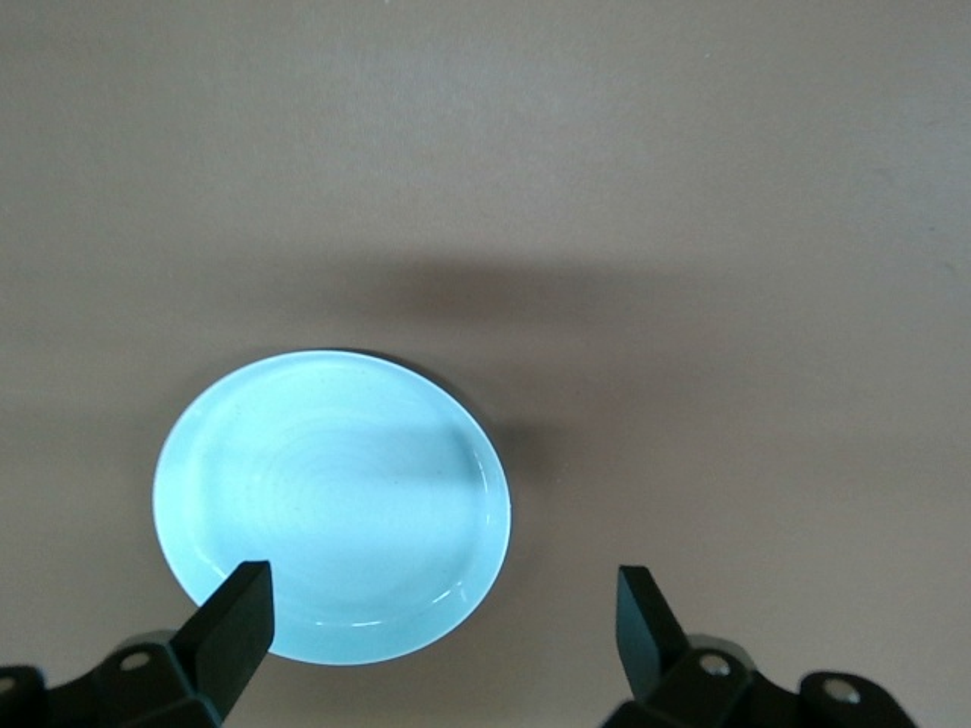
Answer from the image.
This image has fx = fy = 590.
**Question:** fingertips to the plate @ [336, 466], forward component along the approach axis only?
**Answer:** 152mm

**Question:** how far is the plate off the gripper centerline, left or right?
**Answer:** left: 70mm

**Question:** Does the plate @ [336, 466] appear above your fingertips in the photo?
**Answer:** yes

